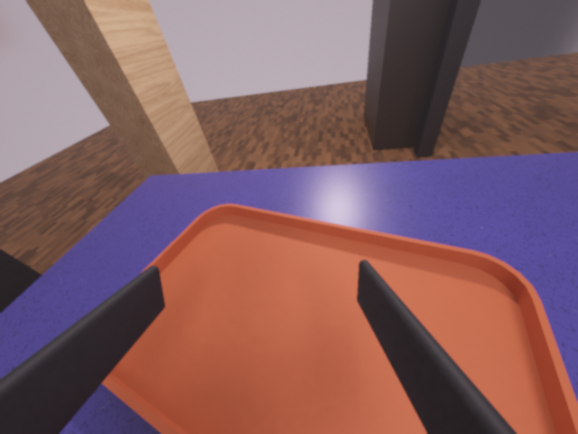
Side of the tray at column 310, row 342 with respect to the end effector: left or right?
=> right
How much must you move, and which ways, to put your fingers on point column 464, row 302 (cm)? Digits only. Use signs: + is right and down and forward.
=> [13.8, 4.0, 4.1]
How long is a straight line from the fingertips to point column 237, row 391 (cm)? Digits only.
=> 8.6
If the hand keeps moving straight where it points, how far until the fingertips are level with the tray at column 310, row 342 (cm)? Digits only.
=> 3.3
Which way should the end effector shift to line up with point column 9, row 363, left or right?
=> left
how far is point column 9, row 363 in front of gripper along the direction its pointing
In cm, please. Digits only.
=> 5.4
